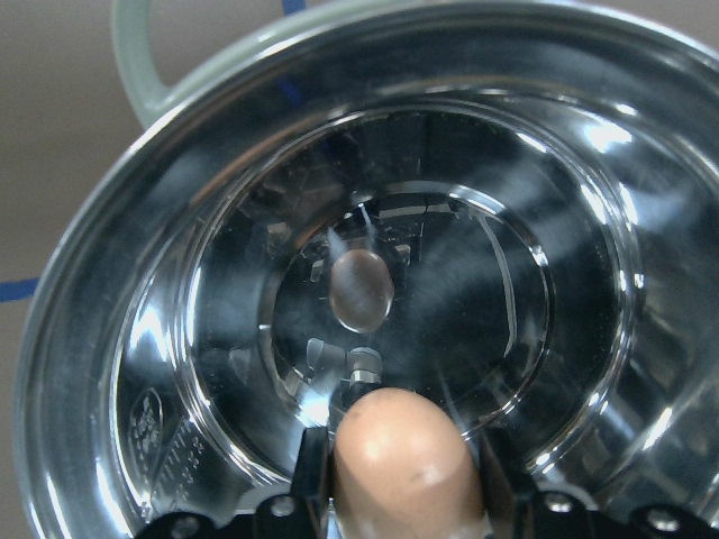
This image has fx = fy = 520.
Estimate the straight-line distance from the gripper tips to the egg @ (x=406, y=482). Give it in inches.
1 inch.

